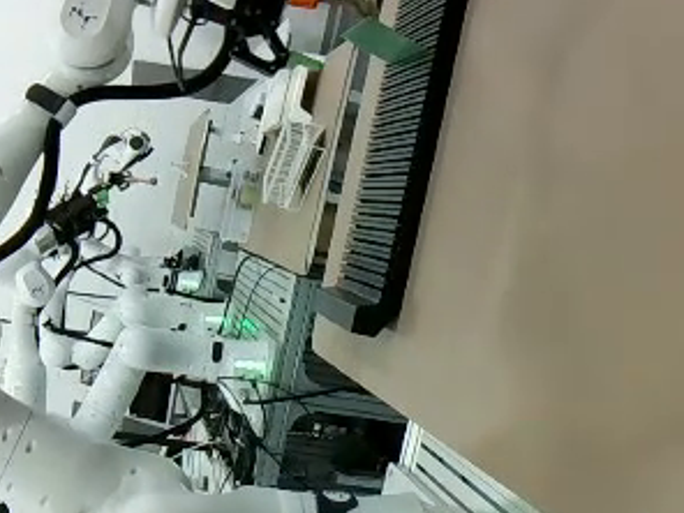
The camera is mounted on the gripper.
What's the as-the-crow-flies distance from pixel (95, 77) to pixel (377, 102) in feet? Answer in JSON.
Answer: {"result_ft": 1.2}
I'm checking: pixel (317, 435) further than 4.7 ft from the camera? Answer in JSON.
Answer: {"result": true}
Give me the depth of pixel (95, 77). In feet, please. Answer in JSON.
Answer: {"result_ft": 3.1}
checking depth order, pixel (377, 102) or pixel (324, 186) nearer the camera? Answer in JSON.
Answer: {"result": "pixel (377, 102)"}
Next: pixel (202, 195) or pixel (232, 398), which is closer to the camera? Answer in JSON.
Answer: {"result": "pixel (232, 398)"}
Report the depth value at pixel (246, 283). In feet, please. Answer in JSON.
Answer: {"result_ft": 9.0}
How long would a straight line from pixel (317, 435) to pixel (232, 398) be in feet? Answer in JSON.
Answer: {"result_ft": 1.0}
